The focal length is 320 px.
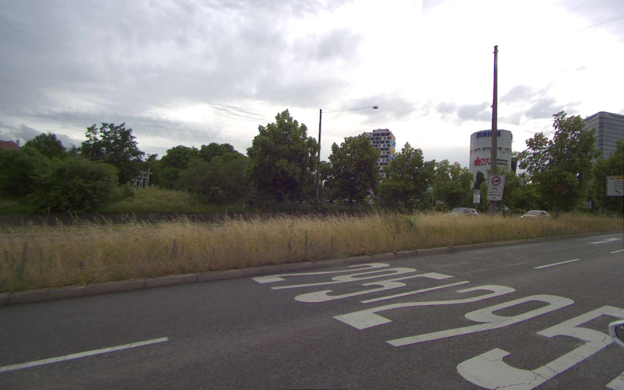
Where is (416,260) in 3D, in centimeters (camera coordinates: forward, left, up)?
(951, -305, -179)

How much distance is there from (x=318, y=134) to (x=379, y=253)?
29914 millimetres

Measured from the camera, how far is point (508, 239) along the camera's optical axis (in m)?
14.4

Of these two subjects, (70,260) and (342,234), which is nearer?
(70,260)

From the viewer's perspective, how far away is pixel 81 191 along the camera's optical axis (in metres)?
23.5

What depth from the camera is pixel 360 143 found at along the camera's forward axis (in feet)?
131

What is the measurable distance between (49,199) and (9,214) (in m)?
2.28

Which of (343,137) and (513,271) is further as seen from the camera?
(343,137)

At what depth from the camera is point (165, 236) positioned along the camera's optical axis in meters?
8.83

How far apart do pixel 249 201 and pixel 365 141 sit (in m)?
15.8

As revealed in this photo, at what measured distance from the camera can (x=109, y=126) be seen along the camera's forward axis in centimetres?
5626

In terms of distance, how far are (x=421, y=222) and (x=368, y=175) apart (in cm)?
2669

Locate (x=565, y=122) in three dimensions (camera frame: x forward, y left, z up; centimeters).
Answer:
(2320, -1823, 520)

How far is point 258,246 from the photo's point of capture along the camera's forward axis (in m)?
8.66

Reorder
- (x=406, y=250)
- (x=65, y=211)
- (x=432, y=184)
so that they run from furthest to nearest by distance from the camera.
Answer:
(x=432, y=184), (x=65, y=211), (x=406, y=250)

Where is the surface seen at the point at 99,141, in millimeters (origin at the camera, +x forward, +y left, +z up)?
(53704, 35999, 8943)

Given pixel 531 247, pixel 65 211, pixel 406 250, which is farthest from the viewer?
pixel 65 211

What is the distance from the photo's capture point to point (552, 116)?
23.0 metres

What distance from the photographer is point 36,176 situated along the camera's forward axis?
22619 millimetres

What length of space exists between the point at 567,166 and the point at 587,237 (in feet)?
27.8

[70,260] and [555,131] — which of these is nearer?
[70,260]

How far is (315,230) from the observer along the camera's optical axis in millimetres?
11123

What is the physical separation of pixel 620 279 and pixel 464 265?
9.94ft
